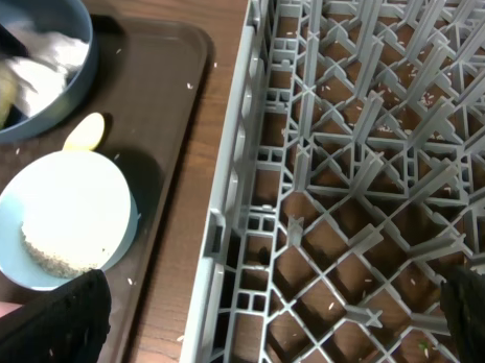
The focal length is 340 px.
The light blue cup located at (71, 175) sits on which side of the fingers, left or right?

Left.

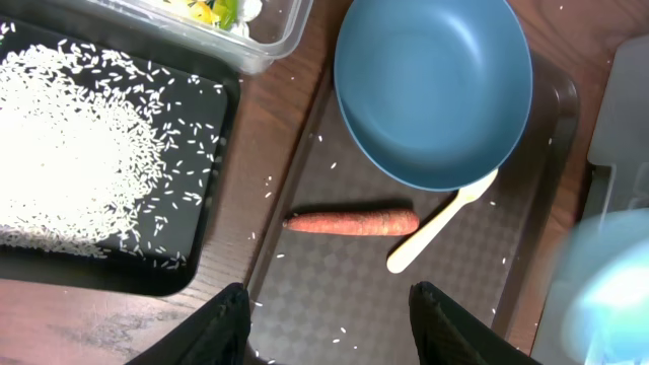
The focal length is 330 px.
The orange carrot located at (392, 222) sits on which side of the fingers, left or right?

Right.

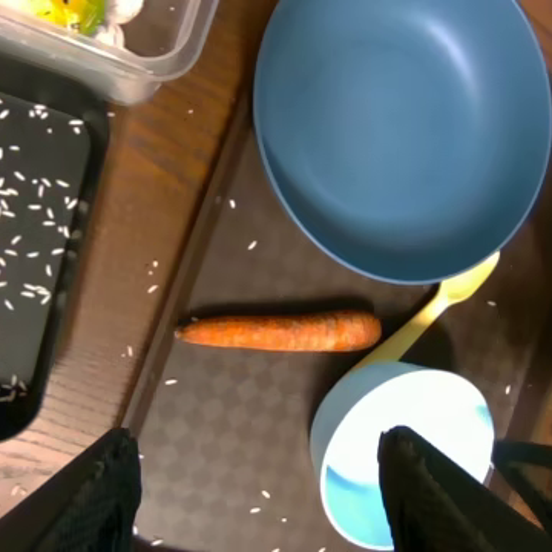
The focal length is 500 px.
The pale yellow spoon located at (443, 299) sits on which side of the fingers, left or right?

Right.

